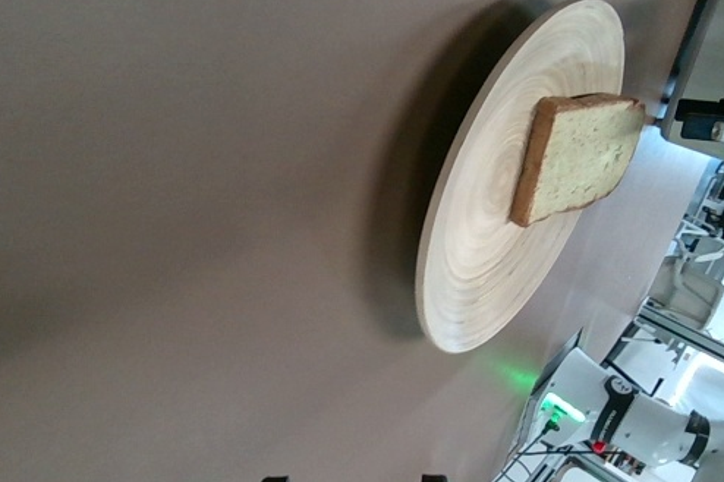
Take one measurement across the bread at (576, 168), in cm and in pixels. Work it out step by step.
Physical size ≈ 10.2 cm
Endpoints: (566, 209), (595, 94)
Apparent size = √((595 − 566)² + (209 − 94)²) = 119 px
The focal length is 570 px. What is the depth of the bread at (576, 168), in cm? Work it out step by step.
Depth = focal length × physical size / apparent size = 570 × 10.2 / 119 = 48.9 cm
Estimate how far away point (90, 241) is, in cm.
23.4
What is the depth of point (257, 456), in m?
0.409
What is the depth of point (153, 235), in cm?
25.6
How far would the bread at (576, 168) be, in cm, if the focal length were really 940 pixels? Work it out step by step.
Depth = focal length × physical size / apparent size = 940 × 10.2 / 119 = 80.6 cm
